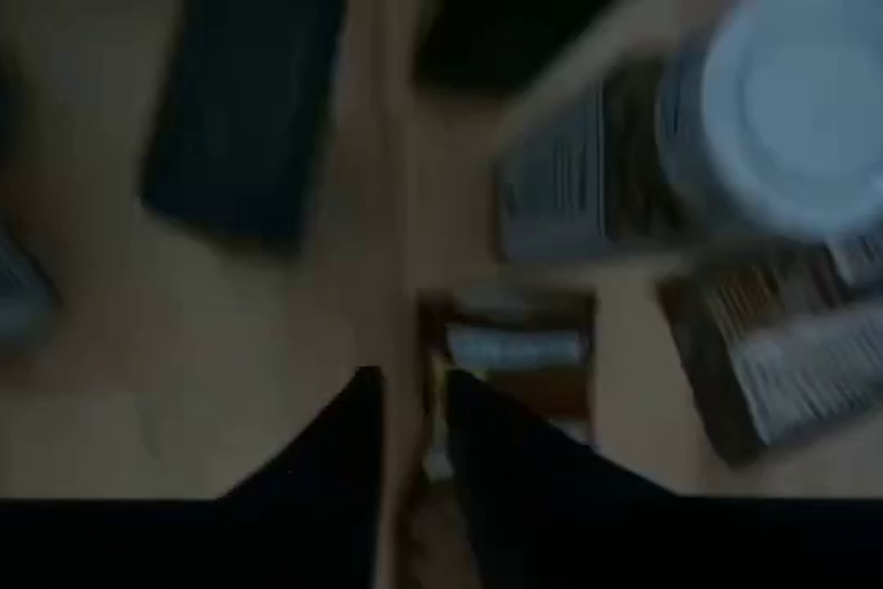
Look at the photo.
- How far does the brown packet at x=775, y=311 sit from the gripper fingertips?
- roughly 17 cm
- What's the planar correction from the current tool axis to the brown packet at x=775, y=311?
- right 15 cm, down 2 cm
